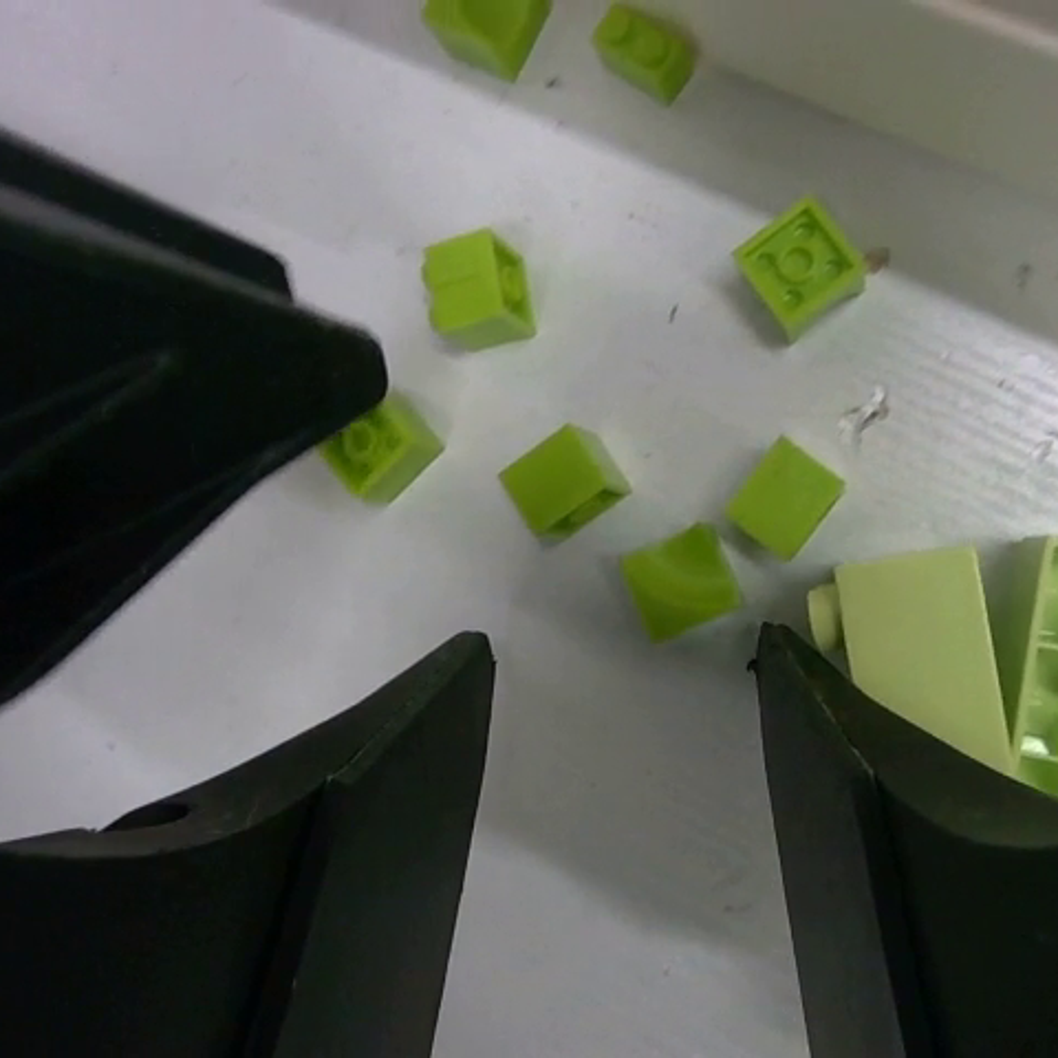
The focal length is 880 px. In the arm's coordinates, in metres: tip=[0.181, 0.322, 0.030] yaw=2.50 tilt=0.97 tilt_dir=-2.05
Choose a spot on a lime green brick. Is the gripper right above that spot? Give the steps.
Lime green brick: pixel (565, 483)
Going straight down, the gripper lands at: (637, 645)
Gap right in the picture ≈ -0.007 m
Gap up in the picture ≈ 0.028 m
Picture right, in the arm's axes = (cos(yaw), sin(yaw)) = (cos(2.50), sin(2.50)) = (-0.801, 0.598)
Picture up, in the arm's axes = (-sin(yaw), cos(yaw)) = (-0.598, -0.801)
Move = gap right × picture right + gap up × picture up = -0.007 × (-0.801, 0.598) + 0.028 × (-0.598, -0.801) = (-0.011, -0.027) m
New position = tip + move = (0.181, 0.322) + (-0.011, -0.027) = (0.170, 0.295) m
Length of the move = √((-0.011)² + (-0.027)²) = 0.029 m
Lined up (within 0.02 m)? 0.029 ≥ 0.02, so no
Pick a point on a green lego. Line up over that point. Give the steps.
Green lego: pixel (477, 281)
Going straight down, the gripper lands at: (637, 645)
Gap right in the picture ≈ -0.023 m
Gap up in the picture ≈ 0.064 m
Picture right, in the arm's axes = (cos(yaw), sin(yaw)) = (cos(2.50), sin(2.50)) = (-0.801, 0.598)
Picture up, in the arm's axes = (-sin(yaw), cos(yaw)) = (-0.598, -0.801)
Move = gap right × picture right + gap up × picture up = -0.023 × (-0.801, 0.598) + 0.064 × (-0.598, -0.801) = (-0.020, -0.065) m
New position = tip + move = (0.181, 0.322) + (-0.020, -0.065) = (0.161, 0.257) m
Length of the move = √((-0.020)² + (-0.065)²) = 0.068 m
Lined up before the move (within 0.02 m)? 0.068 ≥ 0.02, so no
